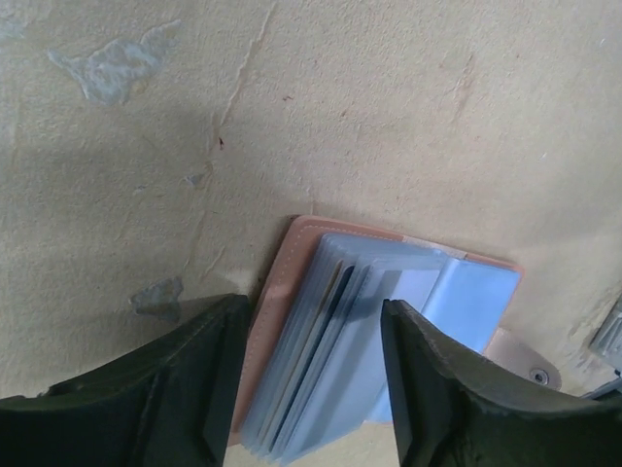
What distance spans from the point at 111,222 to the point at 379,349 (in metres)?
0.112

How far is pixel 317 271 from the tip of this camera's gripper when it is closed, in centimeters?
1.2

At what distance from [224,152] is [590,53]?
0.181m

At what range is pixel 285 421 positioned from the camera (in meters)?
0.160

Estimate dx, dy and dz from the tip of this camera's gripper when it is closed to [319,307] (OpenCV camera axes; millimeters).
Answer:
(2, 1, 2)

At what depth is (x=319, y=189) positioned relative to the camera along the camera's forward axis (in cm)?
14.9

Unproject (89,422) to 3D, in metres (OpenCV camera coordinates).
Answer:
(-0.030, 0.026, 0.058)

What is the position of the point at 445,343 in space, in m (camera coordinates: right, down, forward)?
(0.031, 0.026, 0.096)

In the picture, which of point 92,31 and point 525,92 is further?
point 525,92

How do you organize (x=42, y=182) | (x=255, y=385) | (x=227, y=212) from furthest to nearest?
1. (x=255, y=385)
2. (x=227, y=212)
3. (x=42, y=182)

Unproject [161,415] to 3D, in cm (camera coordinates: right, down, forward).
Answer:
(-2.8, 3.5, 8.1)

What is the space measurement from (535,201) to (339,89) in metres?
0.144

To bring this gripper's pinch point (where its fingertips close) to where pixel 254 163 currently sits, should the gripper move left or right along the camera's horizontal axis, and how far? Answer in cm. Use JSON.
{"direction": "left", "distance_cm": 1.9}

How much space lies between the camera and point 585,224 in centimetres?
26.0

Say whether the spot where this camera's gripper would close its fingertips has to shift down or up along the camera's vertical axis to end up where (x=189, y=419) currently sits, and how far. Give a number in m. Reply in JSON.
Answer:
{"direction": "down", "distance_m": 0.017}

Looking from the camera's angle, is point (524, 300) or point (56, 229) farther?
point (524, 300)

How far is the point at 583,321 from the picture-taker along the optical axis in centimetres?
32.9

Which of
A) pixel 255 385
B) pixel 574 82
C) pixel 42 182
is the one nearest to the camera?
pixel 42 182

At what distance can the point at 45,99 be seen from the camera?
0.333 ft

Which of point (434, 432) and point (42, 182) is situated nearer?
point (434, 432)

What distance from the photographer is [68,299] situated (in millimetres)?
124

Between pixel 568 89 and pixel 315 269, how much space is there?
0.500 feet

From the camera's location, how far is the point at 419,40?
143mm

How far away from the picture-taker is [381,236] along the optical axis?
17.3cm

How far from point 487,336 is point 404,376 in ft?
0.451

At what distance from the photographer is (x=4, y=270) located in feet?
0.371

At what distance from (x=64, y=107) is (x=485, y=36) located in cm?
14.3
